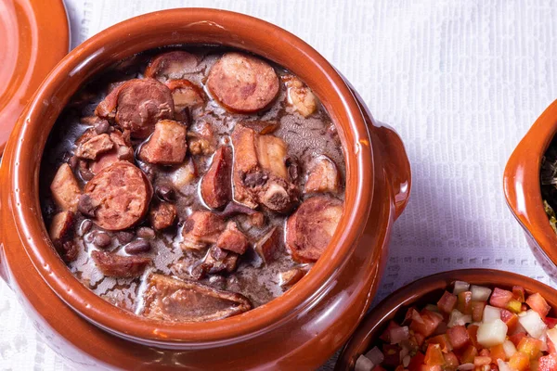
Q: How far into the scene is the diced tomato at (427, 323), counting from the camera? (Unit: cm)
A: The camera is 66.3 centimeters from the diced tomato at (427, 323).
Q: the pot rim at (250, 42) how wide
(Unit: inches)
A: That'd be about 7.2 inches.
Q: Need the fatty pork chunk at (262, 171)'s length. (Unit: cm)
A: I'd guess 5.1 centimeters.
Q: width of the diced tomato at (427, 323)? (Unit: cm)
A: My estimate is 1.4 centimeters.
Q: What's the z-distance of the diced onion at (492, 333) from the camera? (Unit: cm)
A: 66.6 centimeters, roughly.
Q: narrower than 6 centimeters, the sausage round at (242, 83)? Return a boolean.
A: true
